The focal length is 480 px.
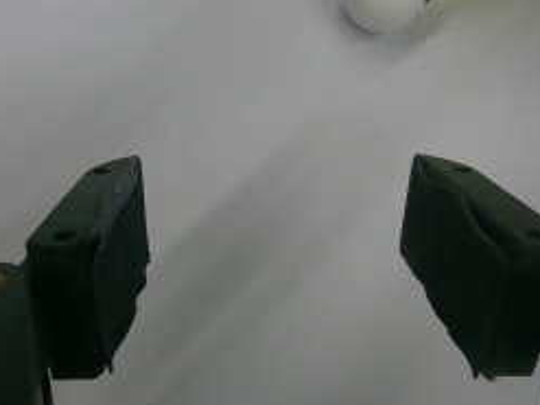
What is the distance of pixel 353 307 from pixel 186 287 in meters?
0.056

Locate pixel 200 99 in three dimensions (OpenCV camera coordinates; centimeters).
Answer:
(-2.4, -3.5, 16.2)

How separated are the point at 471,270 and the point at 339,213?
0.081m

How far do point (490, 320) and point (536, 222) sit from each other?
18 mm

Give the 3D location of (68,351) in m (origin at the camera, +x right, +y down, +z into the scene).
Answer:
(-0.033, 0.025, 0.076)

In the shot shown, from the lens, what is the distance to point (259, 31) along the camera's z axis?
167mm

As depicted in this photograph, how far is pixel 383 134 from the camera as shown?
0.556 feet

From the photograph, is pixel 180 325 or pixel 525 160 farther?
pixel 525 160

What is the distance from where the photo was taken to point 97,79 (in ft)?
0.519

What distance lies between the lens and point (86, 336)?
0.075 meters

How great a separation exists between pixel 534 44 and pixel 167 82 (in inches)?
5.32

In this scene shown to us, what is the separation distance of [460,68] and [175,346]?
14.0 centimetres

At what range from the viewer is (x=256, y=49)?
167mm

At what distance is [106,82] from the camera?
0.520 ft

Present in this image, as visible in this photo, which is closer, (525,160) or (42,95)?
(42,95)

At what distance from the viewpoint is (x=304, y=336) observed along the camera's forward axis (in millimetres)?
158

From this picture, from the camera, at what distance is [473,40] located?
0.178 m

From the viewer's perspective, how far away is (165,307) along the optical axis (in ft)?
0.503

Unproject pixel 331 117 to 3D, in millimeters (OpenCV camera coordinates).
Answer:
(21, -30, 168)

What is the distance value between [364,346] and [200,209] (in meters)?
0.072
